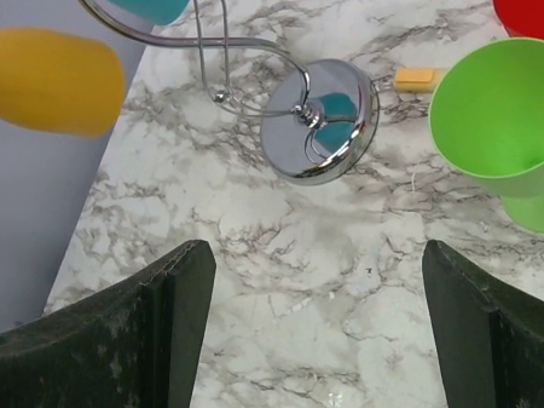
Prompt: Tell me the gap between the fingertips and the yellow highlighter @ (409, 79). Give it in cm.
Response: Approx. 36.0cm

